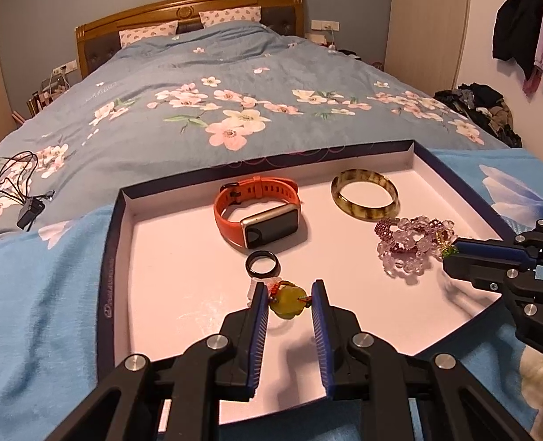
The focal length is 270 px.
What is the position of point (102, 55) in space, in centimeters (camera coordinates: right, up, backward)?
(-129.4, 122.3, -147.0)

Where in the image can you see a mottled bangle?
(365, 198)

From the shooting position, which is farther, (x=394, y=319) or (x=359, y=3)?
(x=359, y=3)

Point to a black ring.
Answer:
(262, 264)

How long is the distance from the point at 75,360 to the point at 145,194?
145 millimetres

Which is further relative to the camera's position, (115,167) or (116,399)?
(115,167)

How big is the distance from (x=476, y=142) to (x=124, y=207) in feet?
2.430

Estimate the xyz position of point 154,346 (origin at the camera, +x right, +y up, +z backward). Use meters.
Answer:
(-0.072, -0.075, -0.141)

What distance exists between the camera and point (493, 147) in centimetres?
52.1

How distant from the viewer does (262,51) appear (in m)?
1.358

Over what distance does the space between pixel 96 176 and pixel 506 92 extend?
76.56 inches

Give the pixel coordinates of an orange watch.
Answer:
(261, 214)

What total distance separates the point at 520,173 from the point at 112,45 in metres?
2.294

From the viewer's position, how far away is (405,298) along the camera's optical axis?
0.525ft

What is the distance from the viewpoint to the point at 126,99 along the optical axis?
24.63 inches

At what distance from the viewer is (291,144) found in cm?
43.7

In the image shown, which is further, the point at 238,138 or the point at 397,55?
the point at 397,55

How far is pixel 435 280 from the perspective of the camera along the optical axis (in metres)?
0.168

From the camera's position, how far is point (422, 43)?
1.576m

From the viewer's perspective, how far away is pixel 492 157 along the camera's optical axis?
0.307 metres

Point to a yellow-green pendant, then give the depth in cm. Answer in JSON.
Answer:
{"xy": [288, 304], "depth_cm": 12.2}
